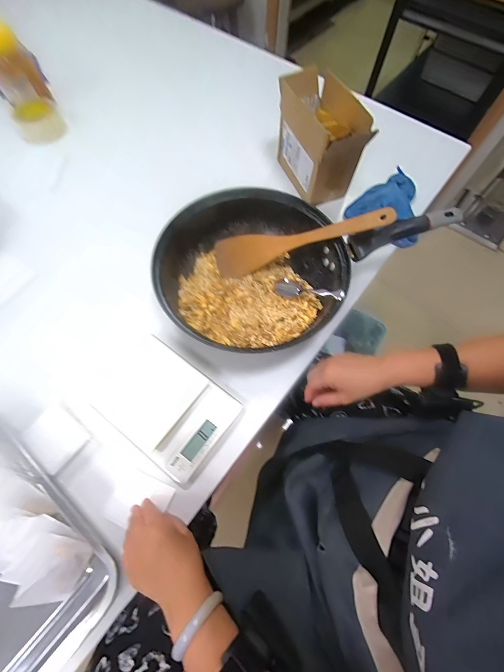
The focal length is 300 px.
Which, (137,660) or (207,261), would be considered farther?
(207,261)

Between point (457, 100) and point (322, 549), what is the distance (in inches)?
80.49

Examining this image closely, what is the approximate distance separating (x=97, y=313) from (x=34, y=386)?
0.15m

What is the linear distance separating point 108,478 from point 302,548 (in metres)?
0.30

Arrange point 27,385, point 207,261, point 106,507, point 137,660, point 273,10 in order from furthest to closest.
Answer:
point 273,10
point 207,261
point 27,385
point 106,507
point 137,660

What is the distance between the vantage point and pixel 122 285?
55.7 centimetres

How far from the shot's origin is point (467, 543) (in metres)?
0.23

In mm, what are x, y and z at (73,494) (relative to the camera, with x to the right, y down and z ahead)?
(-262, 233, 434)

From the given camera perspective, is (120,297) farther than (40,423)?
Yes

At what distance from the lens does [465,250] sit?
1625 millimetres

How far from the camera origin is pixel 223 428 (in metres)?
0.47

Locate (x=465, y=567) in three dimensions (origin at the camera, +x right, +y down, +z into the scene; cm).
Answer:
(15.7, 17.0, 21.7)

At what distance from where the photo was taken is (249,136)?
74.7cm

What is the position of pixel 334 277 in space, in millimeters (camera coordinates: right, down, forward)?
(146, -103, 522)

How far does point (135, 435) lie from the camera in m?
0.47

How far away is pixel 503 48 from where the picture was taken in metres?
1.01

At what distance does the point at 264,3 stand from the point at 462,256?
175.1 cm

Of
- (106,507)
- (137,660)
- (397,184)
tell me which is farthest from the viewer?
(397,184)

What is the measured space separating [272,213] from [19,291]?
1.677 ft

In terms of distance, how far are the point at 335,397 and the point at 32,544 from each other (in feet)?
1.41

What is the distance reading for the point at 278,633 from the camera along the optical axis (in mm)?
330

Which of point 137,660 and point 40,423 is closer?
point 137,660

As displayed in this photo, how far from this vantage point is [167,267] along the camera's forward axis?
0.52m
